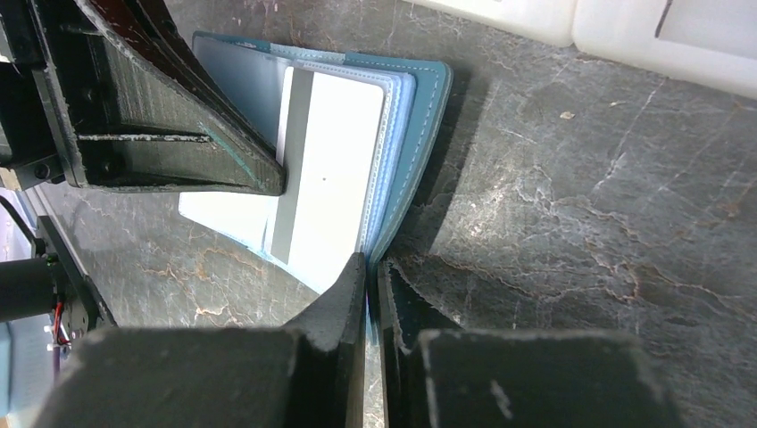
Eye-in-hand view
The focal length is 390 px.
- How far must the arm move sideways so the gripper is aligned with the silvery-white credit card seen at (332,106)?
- Left by 1.6 centimeters
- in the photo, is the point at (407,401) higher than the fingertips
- No
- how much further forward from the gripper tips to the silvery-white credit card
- Approx. 4.7 centimeters
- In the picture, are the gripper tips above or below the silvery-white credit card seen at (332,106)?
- Below
